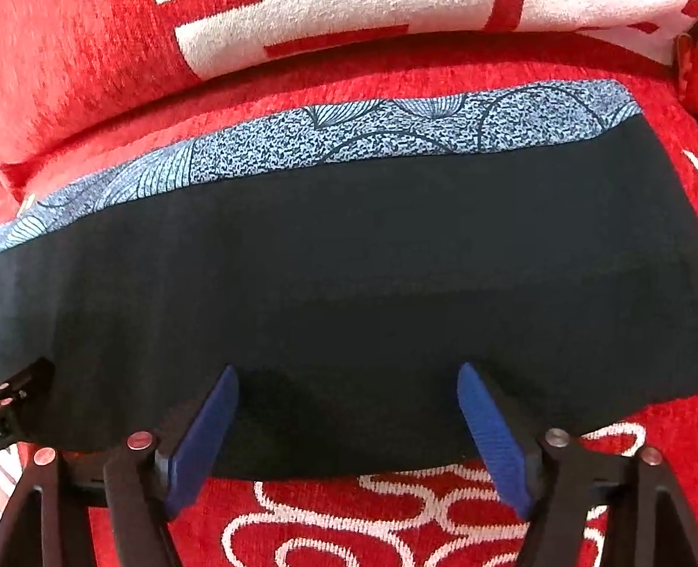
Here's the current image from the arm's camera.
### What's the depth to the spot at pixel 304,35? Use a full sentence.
Relative to the camera, the spot at pixel 304,35 sits at a depth of 0.16 metres.

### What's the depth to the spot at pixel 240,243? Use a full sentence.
Relative to the camera, the spot at pixel 240,243 sits at a depth of 0.15 metres.

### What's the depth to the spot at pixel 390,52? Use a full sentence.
Relative to the camera, the spot at pixel 390,52 sits at a depth of 0.20 metres.

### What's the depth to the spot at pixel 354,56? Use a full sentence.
Relative to the camera, the spot at pixel 354,56 sits at a depth of 0.20 metres.

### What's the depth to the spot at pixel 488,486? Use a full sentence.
Relative to the camera, the spot at pixel 488,486 sits at a depth of 0.12 metres.

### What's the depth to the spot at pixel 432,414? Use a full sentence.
Relative to the camera, the spot at pixel 432,414 sits at a depth of 0.12 metres.

